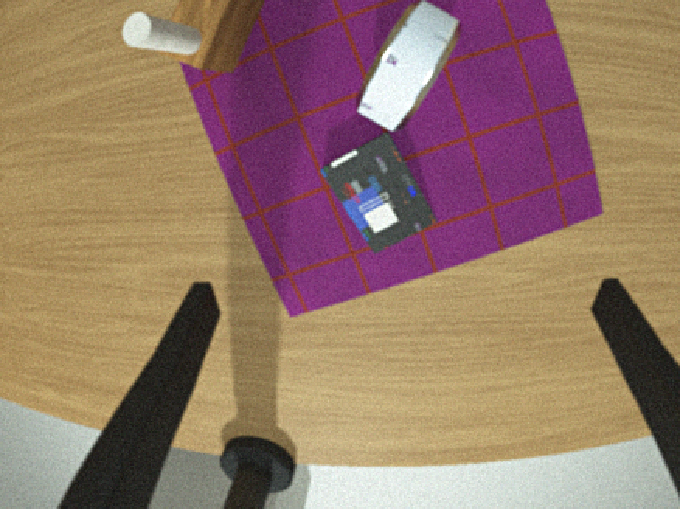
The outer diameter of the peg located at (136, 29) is 1.9 cm.
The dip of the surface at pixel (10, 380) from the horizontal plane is 0°.
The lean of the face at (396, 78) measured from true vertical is 72°.
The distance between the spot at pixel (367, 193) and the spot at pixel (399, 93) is 10.5 cm.
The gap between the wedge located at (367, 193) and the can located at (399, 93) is 1.2 cm.
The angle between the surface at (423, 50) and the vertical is 79°.
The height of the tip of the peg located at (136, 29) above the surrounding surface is 6.3 cm.
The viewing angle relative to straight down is 23°.
